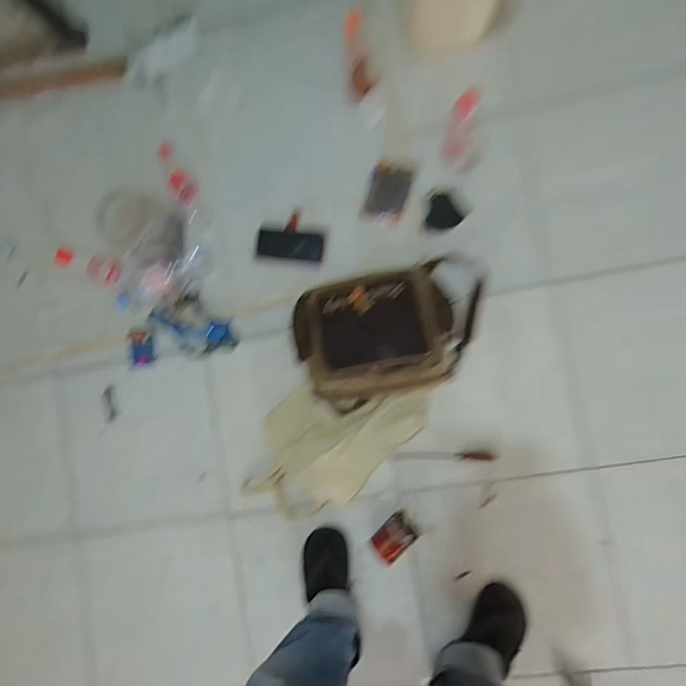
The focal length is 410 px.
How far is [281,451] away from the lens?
3.002 feet

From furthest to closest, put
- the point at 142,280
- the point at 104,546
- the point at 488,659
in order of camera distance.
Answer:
the point at 104,546
the point at 142,280
the point at 488,659

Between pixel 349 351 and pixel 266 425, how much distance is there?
266 mm

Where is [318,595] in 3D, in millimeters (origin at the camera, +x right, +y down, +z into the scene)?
(-53, 549, 898)

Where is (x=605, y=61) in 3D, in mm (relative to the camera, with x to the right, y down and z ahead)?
(562, -603, 883)

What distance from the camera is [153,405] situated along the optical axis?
41.62 inches

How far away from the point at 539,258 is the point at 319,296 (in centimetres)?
49.9

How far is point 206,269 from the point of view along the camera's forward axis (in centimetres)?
98.1

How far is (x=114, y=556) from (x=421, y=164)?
4.027 ft

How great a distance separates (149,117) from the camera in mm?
984

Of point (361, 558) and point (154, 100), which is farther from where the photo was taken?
point (154, 100)

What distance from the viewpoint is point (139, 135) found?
3.190 feet

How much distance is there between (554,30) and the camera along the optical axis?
894 mm

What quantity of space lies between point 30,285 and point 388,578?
3.806 ft

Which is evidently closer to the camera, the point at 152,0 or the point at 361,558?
the point at 361,558

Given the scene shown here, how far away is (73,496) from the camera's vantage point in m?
1.024

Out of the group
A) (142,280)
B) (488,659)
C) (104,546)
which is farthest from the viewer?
(104,546)

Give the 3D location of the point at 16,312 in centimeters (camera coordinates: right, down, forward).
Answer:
(-85.9, -8.1, 108.7)

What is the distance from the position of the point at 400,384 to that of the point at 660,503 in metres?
0.764

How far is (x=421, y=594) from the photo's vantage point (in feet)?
2.930

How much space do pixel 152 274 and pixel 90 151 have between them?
32.3 centimetres

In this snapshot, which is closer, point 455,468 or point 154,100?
point 455,468

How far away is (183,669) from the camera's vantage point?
107.8 cm
